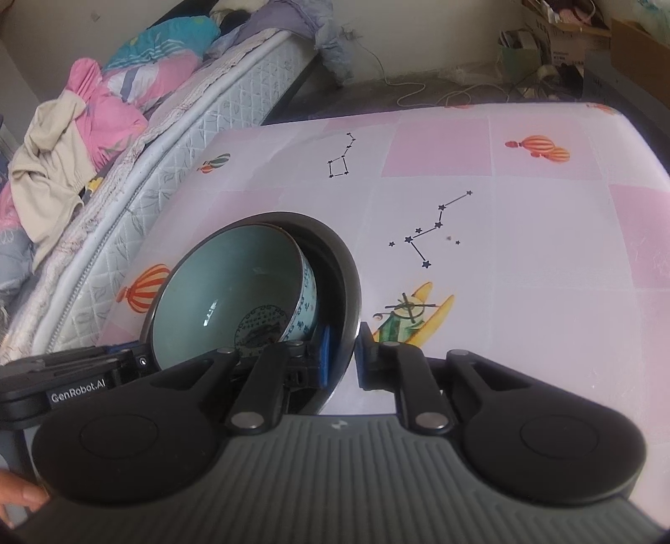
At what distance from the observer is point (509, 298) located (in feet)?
0.557

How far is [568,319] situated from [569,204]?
95mm

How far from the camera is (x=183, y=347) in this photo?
17.4 cm

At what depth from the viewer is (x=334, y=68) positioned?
1.357 m

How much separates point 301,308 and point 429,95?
1.386 m

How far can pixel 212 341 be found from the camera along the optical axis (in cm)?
18.8

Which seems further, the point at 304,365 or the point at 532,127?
the point at 532,127

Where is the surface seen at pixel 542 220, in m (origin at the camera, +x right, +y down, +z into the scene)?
(0.146, -0.025, 0.190)

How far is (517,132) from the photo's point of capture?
0.251 m

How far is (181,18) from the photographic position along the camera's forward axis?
0.982 metres

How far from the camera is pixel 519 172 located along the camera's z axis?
22.2 centimetres

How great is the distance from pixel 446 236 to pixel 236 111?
87.3 cm

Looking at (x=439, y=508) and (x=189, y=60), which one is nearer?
(x=439, y=508)

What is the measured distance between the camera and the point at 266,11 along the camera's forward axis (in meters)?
1.037

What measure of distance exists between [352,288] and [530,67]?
130.8 cm

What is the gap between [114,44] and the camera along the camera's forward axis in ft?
4.677

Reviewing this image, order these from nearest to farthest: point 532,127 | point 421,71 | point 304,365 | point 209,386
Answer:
point 209,386 → point 304,365 → point 532,127 → point 421,71

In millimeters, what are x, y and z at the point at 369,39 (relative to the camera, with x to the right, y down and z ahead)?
(151, -1091, 1308)

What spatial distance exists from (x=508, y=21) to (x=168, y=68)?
1.477m

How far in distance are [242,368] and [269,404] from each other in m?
0.028

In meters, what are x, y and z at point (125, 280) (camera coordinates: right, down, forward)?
(-0.269, 0.032, 0.328)

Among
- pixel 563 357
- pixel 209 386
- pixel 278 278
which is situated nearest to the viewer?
pixel 209 386

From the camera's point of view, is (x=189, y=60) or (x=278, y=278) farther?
(x=189, y=60)
